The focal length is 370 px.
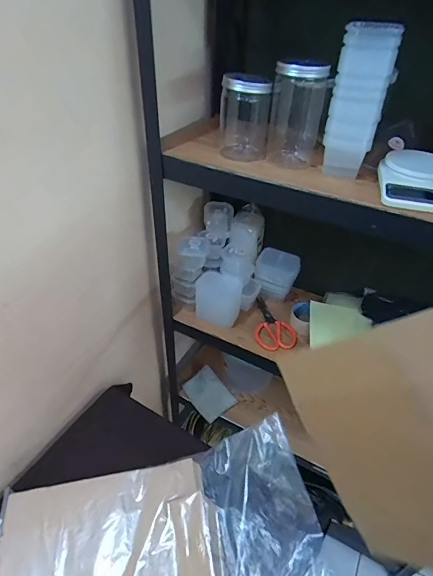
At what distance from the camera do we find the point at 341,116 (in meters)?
0.60

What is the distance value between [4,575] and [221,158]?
80.6 cm

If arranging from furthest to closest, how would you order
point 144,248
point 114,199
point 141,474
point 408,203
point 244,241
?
point 244,241 → point 144,248 → point 114,199 → point 141,474 → point 408,203

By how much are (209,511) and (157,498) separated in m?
0.10

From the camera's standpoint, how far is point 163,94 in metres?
0.85

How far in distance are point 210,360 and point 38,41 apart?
1070 millimetres

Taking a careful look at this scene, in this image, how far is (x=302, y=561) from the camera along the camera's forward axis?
2.028 feet

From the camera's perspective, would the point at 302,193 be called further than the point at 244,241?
No

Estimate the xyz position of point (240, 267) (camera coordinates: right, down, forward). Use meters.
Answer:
(0.063, -0.054, 0.969)

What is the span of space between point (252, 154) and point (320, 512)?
114.5 centimetres

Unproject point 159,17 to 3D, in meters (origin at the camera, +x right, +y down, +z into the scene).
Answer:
(-0.116, -0.552, 0.755)

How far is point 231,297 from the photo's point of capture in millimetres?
1010

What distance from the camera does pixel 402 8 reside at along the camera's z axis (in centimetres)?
53.2

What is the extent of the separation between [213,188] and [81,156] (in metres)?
0.28

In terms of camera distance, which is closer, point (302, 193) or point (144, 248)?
point (302, 193)

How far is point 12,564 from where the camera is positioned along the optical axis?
60.5 centimetres

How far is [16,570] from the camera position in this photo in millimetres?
598

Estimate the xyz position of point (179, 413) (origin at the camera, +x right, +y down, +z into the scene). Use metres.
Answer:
(-0.130, 0.438, 1.291)

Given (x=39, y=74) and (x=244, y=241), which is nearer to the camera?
(x=39, y=74)

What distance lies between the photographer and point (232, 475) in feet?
2.30

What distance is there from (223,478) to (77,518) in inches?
10.66

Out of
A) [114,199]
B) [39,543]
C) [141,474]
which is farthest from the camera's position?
[114,199]

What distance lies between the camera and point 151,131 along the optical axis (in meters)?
0.71
